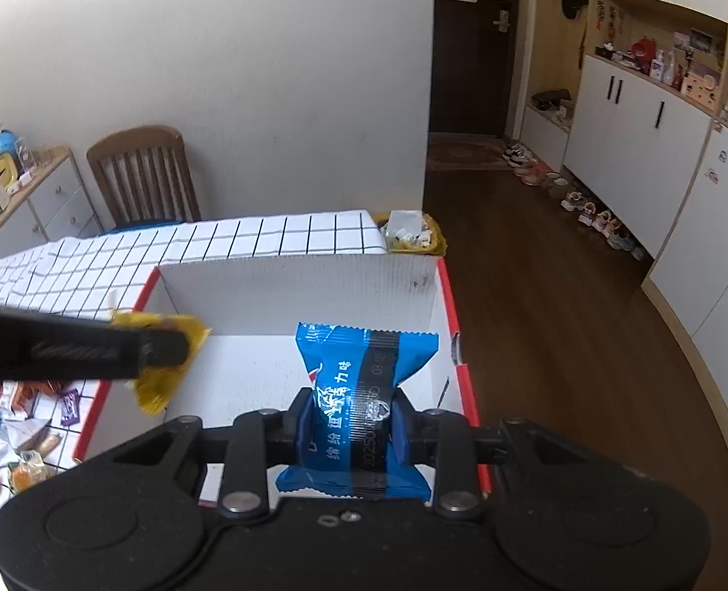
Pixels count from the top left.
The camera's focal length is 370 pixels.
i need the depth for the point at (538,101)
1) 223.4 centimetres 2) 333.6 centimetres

1

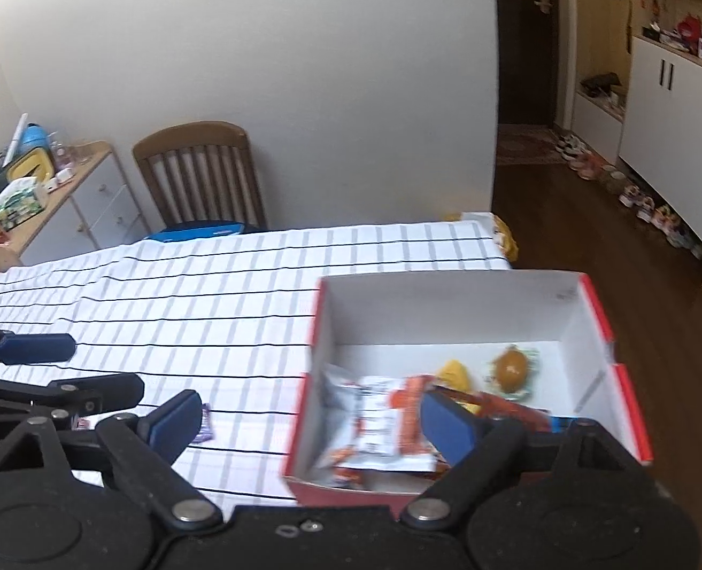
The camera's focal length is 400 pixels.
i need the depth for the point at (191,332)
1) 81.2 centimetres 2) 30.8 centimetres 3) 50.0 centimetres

3

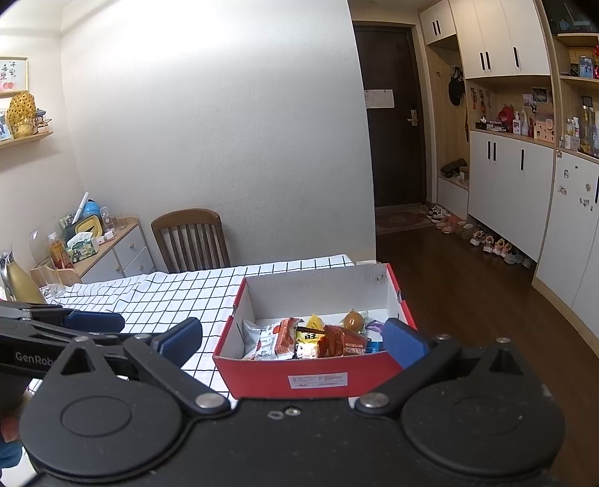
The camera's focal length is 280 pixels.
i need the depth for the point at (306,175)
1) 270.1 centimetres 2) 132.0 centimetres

2

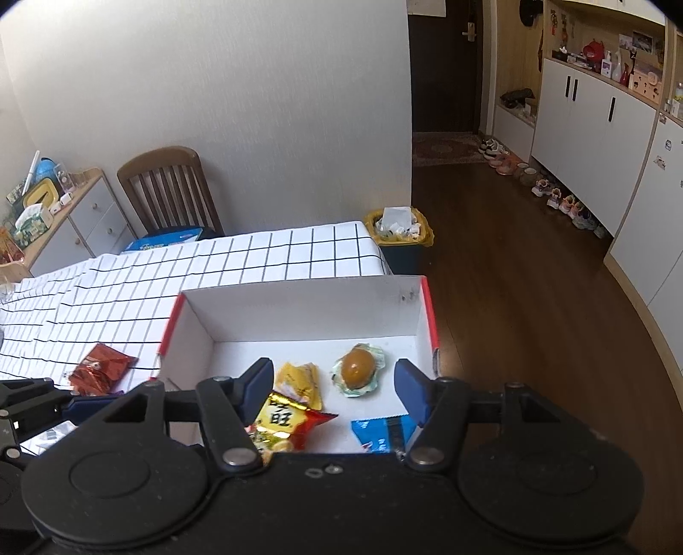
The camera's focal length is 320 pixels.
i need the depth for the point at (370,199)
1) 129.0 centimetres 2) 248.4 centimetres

1

